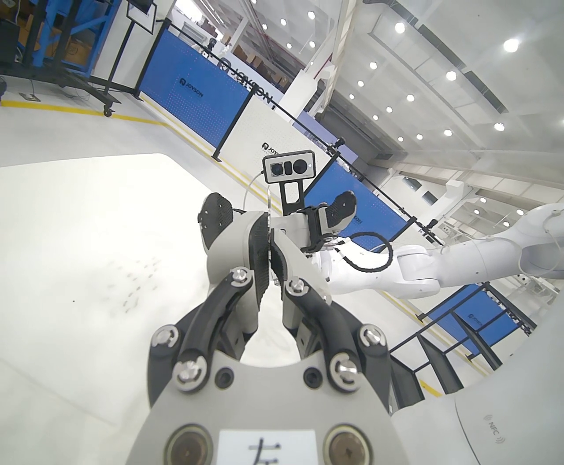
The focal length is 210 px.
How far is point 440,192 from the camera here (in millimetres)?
5316

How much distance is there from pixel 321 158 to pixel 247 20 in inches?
205.88

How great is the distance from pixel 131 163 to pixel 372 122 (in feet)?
23.696

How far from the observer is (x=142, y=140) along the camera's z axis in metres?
2.183

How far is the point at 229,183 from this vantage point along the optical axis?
2.934 m

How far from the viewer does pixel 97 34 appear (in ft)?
6.747

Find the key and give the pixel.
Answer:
(268,204)

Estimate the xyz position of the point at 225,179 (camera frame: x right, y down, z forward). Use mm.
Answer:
(-674, -737, 2943)

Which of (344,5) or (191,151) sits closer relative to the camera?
(191,151)

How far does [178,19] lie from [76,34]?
67.37 inches

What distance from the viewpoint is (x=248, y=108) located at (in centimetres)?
297.4

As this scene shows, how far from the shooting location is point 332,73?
4952 mm

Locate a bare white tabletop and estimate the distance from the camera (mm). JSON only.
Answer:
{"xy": [88, 229], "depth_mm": 306}

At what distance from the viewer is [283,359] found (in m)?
0.389

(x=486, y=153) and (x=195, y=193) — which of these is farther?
(x=486, y=153)

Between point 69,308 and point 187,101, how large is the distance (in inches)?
141.63

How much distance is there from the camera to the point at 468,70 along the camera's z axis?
3.149 meters

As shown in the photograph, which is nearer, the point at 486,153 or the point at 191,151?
the point at 191,151

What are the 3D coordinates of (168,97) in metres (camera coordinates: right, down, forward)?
(-1.561, -1.997, 3.025)
